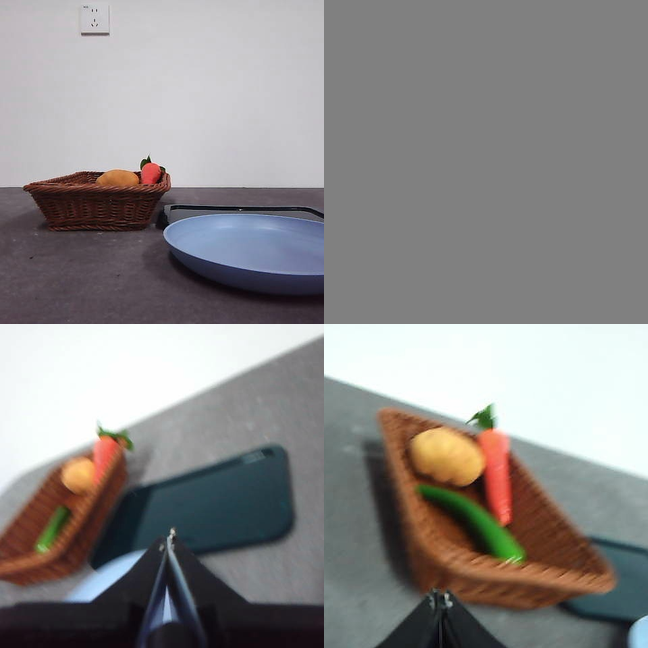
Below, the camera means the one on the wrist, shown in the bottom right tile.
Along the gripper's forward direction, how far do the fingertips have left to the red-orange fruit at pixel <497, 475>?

Close to 36.2 cm.

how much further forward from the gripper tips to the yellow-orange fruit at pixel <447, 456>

About 34.7 cm.

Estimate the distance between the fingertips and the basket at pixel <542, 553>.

I estimate 31.1 cm.

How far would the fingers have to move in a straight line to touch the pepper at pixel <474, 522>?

It measures 27.9 cm.

